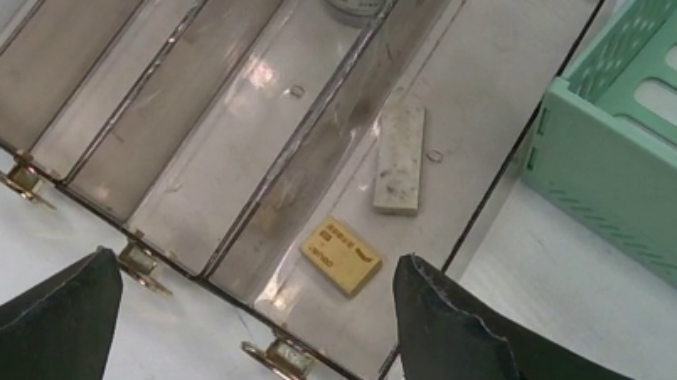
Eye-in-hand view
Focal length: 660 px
Q: Reading the picture as a north-up map, is the yellow eraser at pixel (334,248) further south than the small speckled white eraser block at pixel (396,189)?
A: yes
Q: Zoomed in at the top of this image and scrolling down, which of the yellow eraser or the small speckled white eraser block at pixel (396,189) comes into view first?
A: the small speckled white eraser block
